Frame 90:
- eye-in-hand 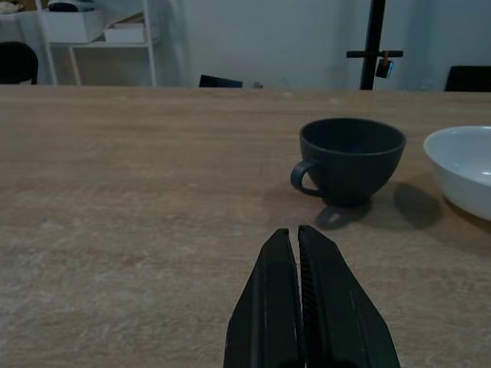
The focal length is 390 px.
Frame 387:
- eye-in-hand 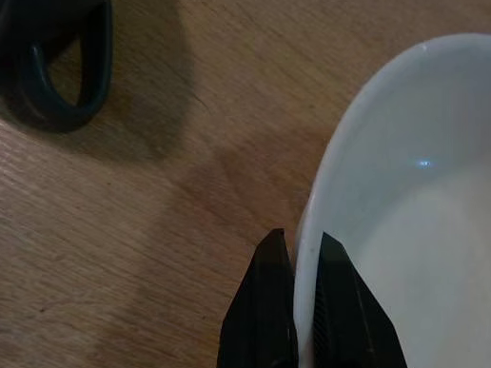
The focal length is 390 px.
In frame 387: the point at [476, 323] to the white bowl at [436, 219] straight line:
41 millimeters
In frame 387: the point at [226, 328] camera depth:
68 millimeters
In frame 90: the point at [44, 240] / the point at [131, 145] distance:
215 millimeters
